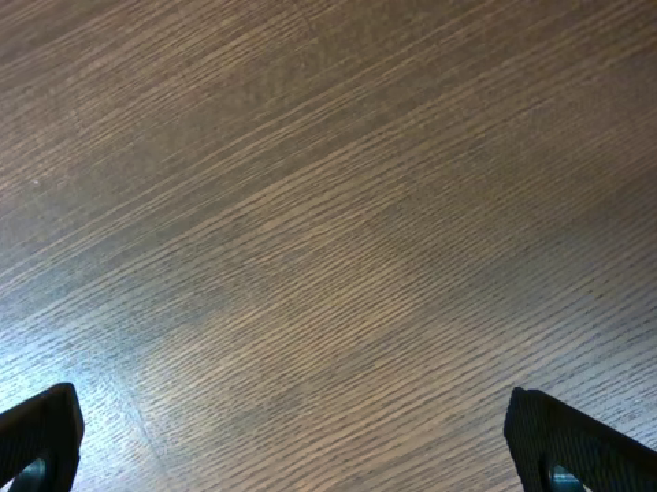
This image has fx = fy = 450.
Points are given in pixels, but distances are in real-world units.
Q: Give me the direct distance from point (459, 108) to point (155, 36).
A: 15.7 centimeters
Q: What distance is point (155, 36) from the camera at?
A: 22.2 centimeters
Q: distance from camera to point (459, 108)?
A: 21.7 centimeters
Q: Where along the depth axis is point (616, 399), counting from the camera?
A: 20.9 centimeters
Q: Is the separation between point (160, 105) and the camera under 52 centimeters? True or false?
A: True
Q: what is distance of point (232, 182) to the camera
A: 21.7 centimeters
Q: Is point (542, 331) less than 30 centimeters from the camera? True or false?
A: True
